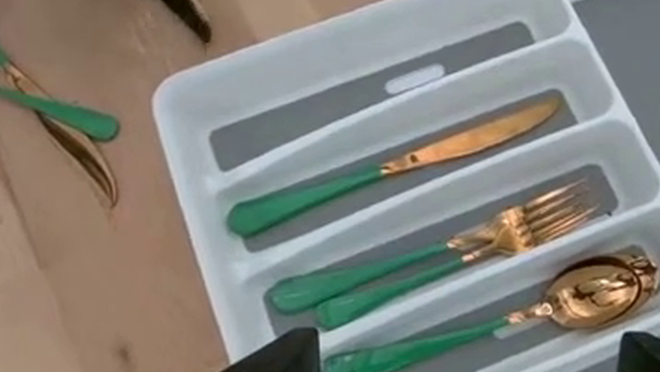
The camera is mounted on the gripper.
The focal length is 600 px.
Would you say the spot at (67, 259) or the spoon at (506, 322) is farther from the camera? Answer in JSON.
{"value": "spot at (67, 259)"}
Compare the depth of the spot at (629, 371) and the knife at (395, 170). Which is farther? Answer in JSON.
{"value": "knife at (395, 170)"}
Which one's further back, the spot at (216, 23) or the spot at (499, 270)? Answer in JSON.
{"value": "spot at (216, 23)"}
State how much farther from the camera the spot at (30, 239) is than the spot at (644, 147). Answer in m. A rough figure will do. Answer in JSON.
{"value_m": 0.07}
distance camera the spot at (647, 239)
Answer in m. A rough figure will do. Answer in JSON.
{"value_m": 0.33}
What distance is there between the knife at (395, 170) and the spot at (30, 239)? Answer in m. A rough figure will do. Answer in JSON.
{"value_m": 0.24}
